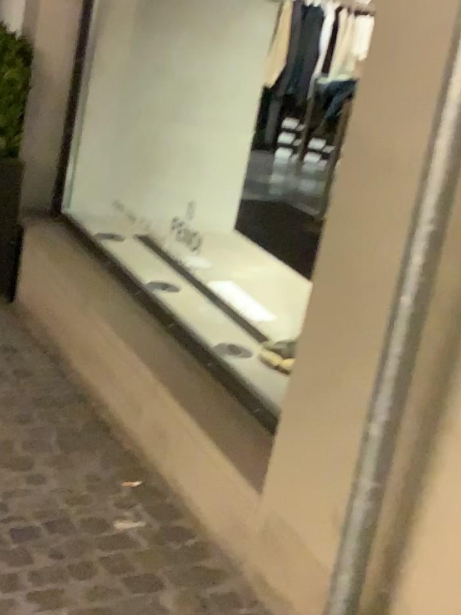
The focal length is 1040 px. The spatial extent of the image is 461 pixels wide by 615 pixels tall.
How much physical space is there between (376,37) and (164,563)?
133 cm

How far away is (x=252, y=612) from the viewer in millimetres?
2355

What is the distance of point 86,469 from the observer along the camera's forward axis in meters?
2.95

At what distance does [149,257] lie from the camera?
13.7 feet

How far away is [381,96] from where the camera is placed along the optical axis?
2.07m

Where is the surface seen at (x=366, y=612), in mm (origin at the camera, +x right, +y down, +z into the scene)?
(259, 579, 1987)

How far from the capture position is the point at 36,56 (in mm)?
4228

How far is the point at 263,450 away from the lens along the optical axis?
258cm

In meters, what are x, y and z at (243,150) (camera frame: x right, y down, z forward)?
(0.06, -0.71, 4.68)

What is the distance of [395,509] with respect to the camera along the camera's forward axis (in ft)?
6.32

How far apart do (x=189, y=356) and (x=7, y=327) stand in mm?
1087

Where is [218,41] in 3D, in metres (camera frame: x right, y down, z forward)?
(-0.05, -1.18, 4.57)

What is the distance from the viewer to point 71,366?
361cm

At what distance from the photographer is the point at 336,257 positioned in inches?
85.5
